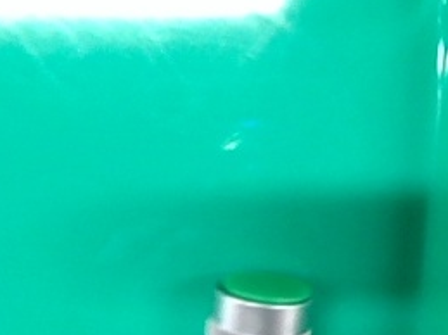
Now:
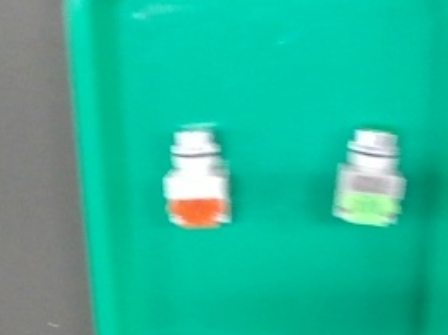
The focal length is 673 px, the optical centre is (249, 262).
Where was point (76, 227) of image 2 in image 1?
out of view
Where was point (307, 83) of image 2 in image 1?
[101, 177]
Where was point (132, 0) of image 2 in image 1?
out of view
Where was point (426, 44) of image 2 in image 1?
[381, 91]
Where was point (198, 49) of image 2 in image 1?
out of view
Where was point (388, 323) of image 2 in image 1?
out of view
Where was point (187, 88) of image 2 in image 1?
out of view
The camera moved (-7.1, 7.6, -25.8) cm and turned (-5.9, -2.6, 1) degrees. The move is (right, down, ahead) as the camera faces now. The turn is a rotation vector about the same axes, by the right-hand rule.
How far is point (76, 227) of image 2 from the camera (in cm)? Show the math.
Match in image 1: out of view, so can't triangulate
Estimated depth ≈ 48.9 cm
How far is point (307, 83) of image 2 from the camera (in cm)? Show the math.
Match in image 1: (101, 177)
Lens distortion: small
Corrected for the turn = (101, 177) rotated by (5.9, 2.6, -1) degrees = (128, 109)
Parallax in x = 128 - 307 = -179 px
Pixels from centre = 128 - 249 = -121 px
Depth = (focal length · move right - pixels from centre · move ahead) / parallax = (673 · (-7.1) - (-121) · (-25.8)) / (-179) = (-4778.3 - 3121.8) / (-179) = -7900.1 / (-179) = 44.1 cm
